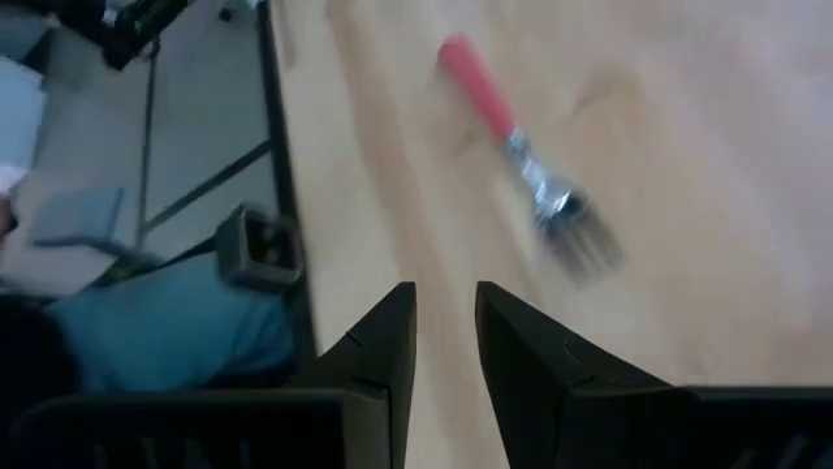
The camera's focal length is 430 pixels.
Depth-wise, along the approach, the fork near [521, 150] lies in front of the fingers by 14.2 centimetres.
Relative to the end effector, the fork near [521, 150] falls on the right.
